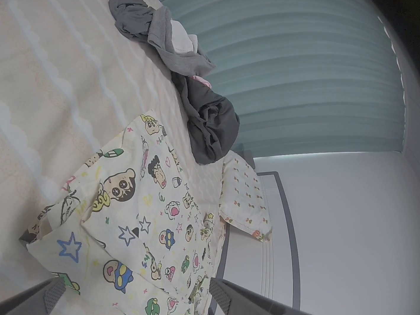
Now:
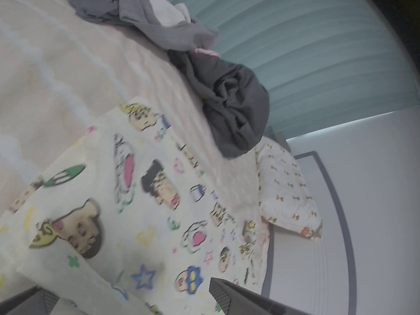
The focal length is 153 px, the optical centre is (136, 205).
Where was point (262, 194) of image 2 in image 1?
[222, 198]
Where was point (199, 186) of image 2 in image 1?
[178, 178]
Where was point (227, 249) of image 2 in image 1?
[191, 226]
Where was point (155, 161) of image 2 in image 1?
[156, 156]
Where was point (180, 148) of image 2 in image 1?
[170, 150]
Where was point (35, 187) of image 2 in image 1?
[99, 155]
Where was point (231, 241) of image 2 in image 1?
[194, 222]
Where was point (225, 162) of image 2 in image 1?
[197, 166]
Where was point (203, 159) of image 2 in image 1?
[182, 160]
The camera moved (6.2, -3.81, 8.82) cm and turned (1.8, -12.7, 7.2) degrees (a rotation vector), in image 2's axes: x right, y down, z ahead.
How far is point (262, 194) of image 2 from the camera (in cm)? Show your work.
Match in image 1: (222, 198)
Lens distortion: too large to triangulate
Estimated depth ≈ 57.3 cm
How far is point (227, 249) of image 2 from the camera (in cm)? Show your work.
Match in image 1: (191, 226)
Lens distortion: too large to triangulate
Estimated depth ≈ 25.9 cm
